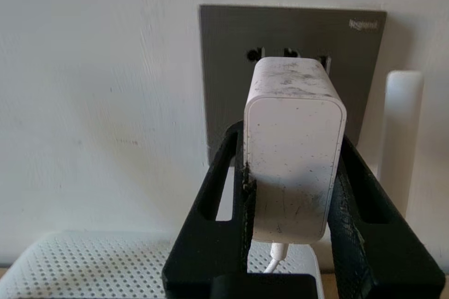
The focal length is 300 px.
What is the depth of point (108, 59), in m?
0.160
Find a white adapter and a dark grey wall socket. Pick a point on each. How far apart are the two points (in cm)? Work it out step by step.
White adapter: pixel (296, 111), depth ~ 8.7 cm
Dark grey wall socket: pixel (333, 36), depth ~ 15.0 cm
Difference across the image ~ 5.2 cm
Depth difference = 15.0 - 8.7 = 6.3 cm
Total distance = sqrt(difference across the image**2 + depth difference**2) = sqrt(5.2**2 + 6.3**2) = 8.2 cm
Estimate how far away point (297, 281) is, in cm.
6.3
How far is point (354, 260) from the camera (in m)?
0.076
